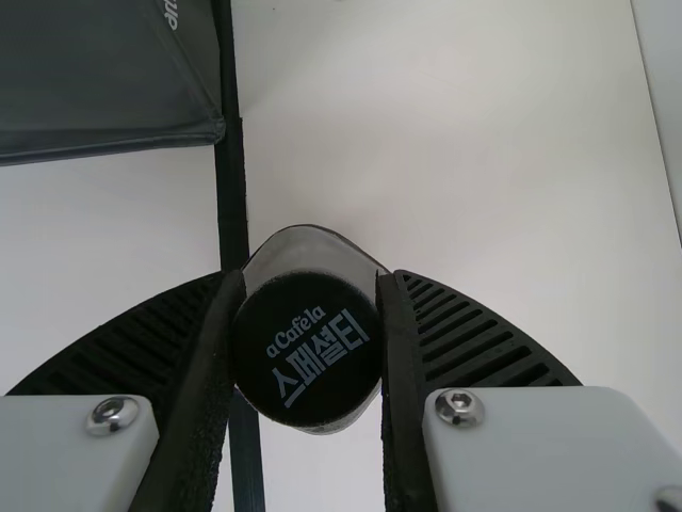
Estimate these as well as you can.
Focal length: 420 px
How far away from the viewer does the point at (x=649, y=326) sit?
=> 28.5 cm
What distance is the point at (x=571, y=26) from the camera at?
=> 31.5 cm
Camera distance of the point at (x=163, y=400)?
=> 7.2 cm
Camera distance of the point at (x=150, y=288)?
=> 26.4 cm
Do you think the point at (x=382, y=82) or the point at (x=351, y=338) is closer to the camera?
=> the point at (x=351, y=338)
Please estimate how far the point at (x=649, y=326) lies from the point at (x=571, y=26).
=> 22.8 cm
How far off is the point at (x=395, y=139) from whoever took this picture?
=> 29.1 cm
